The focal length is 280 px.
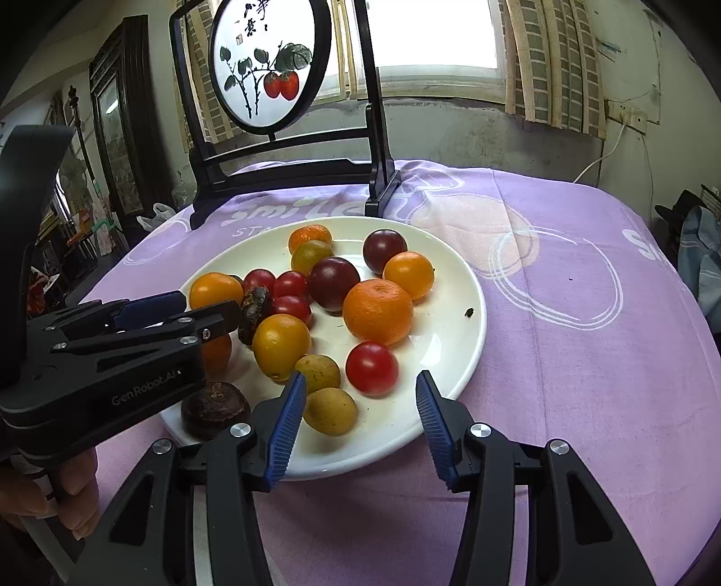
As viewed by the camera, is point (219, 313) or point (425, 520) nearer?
point (425, 520)

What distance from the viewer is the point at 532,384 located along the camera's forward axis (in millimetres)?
152

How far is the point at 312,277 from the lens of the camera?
20.4cm

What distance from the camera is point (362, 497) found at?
12.2 centimetres

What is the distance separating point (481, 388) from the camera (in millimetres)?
159

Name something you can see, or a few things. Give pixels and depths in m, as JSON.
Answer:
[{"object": "white plate", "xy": [468, 352], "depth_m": 0.146}]

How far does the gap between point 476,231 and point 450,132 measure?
740 mm

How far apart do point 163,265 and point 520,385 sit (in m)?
0.446

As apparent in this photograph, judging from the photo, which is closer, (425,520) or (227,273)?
(425,520)

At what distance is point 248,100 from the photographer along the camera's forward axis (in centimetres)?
32.9

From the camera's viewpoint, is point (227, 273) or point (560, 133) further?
point (560, 133)

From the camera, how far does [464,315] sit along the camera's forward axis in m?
0.180

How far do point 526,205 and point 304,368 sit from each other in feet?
1.101

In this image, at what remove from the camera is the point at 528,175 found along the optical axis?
0.774 m

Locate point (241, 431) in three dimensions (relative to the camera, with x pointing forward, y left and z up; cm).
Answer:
(7.5, 3.8, -3.9)

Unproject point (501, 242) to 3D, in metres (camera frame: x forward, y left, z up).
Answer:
(0.255, -0.143, 0.066)

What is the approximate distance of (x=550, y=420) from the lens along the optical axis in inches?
5.17

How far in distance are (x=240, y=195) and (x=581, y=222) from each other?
0.591m
